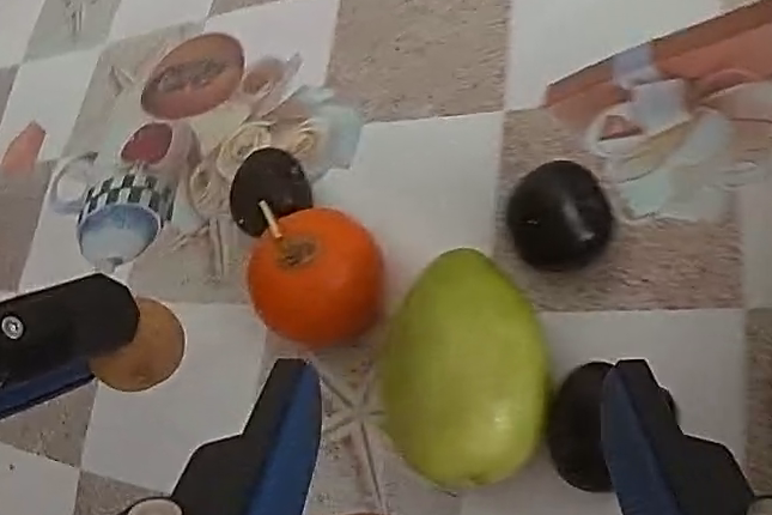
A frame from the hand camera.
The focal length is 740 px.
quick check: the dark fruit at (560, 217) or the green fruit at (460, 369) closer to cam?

The green fruit

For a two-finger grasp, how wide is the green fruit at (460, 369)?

3.7 cm

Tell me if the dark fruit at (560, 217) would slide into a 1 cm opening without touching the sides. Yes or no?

No

